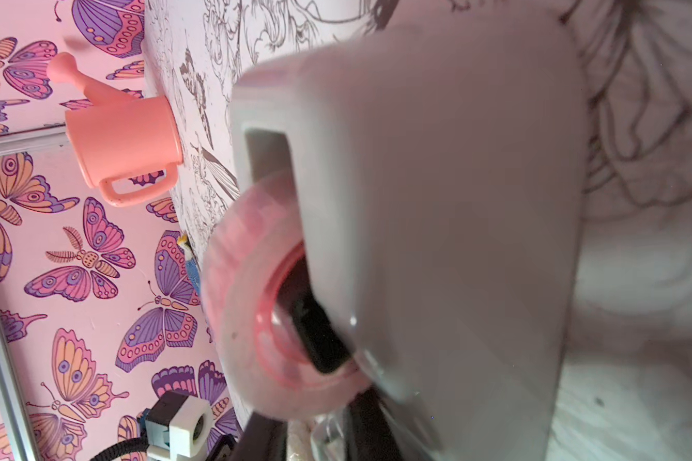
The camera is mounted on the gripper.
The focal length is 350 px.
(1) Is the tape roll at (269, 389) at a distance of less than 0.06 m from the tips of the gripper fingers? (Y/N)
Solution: Y.
